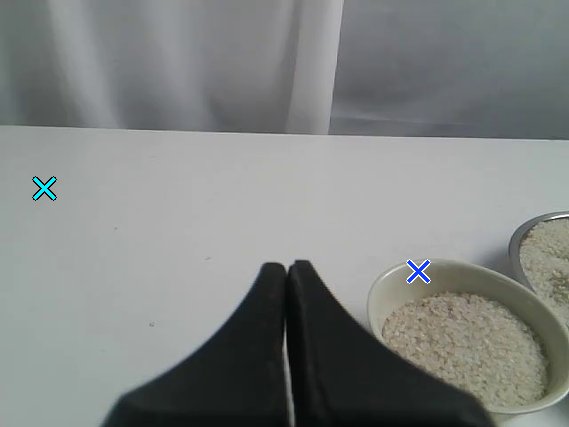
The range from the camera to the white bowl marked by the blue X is 34 cm.
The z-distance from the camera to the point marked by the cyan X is 51 cm.
